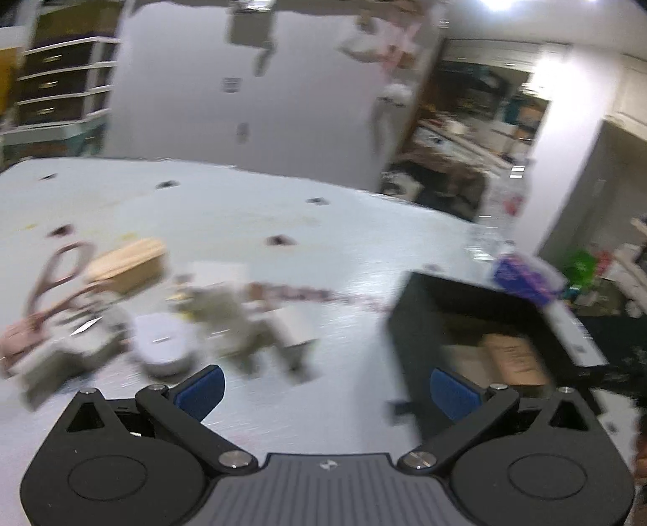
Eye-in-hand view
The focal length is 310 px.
**Question:** Which is the closer of the two, the black box at (x=475, y=299) or pixel (x=168, y=416)?
**Answer:** pixel (x=168, y=416)

**Question:** What's farther from the viewpoint: pixel (x=293, y=42) or pixel (x=236, y=158)?
**Answer:** pixel (x=236, y=158)

**Question:** Please verify whether the lens is less than 90 centimetres from pixel (x=205, y=224).
**Answer:** yes

**Question:** camera to pixel (x=426, y=34) distance pls
**Answer:** ~90 centimetres

**Question:** Give me the range from the camera to pixel (x=125, y=367).
**Answer:** ~19 centimetres

**Question:** the camera and pixel (x=392, y=92) less than 200 centimetres apart?
**Answer:** yes

